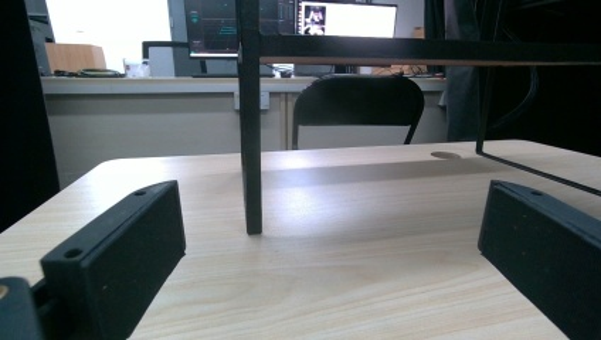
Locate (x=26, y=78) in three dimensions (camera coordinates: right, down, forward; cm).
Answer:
(-94.6, -31.9, 105.8)

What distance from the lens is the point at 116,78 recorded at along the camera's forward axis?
1.367m

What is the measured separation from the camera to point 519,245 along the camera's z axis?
0.270 feet

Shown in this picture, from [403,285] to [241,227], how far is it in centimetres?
16.0

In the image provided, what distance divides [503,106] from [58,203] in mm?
1665

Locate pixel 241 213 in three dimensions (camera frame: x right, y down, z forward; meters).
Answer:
(-0.064, 0.047, 0.339)

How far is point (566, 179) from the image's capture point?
1.491 feet

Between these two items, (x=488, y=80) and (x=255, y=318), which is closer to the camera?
(x=255, y=318)

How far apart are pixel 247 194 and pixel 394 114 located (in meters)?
0.924

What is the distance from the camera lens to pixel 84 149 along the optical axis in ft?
4.540

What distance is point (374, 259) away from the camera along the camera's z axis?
0.258 meters

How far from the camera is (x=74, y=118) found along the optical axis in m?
1.342

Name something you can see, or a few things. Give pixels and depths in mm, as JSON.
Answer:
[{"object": "rack leg", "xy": [250, 142], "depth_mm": 263}]

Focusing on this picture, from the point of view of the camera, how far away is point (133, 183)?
1.396 ft

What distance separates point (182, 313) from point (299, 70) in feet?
6.267

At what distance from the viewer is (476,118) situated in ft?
4.759

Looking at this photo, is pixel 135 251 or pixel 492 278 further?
pixel 492 278

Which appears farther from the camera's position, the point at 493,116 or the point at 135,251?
the point at 493,116
